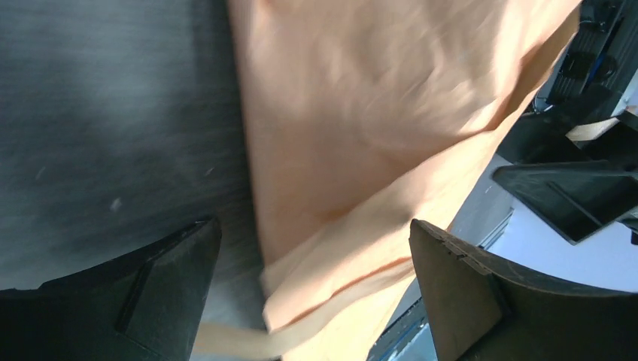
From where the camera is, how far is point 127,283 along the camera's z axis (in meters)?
0.076

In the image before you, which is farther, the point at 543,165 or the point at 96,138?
the point at 543,165

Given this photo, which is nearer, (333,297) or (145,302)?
(145,302)

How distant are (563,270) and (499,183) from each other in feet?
2.373

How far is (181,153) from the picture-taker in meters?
0.126

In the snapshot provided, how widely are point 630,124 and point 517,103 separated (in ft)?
0.754

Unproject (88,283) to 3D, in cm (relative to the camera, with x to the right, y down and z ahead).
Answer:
(-5.1, 2.3, 7.1)

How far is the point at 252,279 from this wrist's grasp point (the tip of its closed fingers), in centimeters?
6.8

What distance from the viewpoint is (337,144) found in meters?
0.130

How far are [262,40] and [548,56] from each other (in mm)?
112

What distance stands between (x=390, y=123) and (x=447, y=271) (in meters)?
0.056

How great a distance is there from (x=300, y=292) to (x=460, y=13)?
0.133m

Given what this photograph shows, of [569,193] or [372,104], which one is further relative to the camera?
[569,193]

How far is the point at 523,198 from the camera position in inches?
9.79

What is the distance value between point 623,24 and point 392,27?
0.483 m

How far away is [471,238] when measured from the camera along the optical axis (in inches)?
23.37

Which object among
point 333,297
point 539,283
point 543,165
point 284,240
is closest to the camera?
point 539,283

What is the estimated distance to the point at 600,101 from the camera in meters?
0.296

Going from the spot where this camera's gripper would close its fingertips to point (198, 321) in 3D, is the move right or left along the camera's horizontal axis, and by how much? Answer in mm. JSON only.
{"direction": "left", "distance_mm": 42}

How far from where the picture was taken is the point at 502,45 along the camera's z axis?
10.3 centimetres

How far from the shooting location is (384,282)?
19.1cm

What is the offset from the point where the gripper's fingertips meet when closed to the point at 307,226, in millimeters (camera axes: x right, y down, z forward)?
(-2, 2, 1)

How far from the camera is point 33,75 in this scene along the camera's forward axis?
87 millimetres

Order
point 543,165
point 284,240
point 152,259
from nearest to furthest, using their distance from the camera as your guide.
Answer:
point 152,259, point 284,240, point 543,165

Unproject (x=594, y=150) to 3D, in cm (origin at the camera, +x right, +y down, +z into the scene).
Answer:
(25.1, -2.8, 29.2)

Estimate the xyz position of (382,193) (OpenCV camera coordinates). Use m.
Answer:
(0.027, 0.005, 0.136)

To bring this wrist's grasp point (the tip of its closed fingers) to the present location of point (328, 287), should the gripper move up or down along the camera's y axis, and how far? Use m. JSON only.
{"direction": "down", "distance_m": 0.036}
